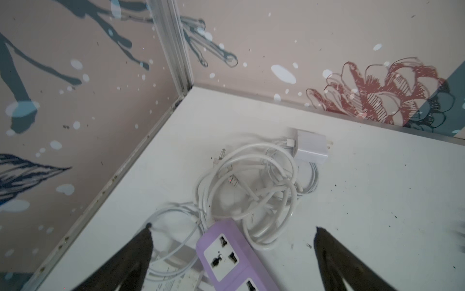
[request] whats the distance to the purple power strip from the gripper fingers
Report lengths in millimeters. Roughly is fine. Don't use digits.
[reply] one hundred nineteen millimetres
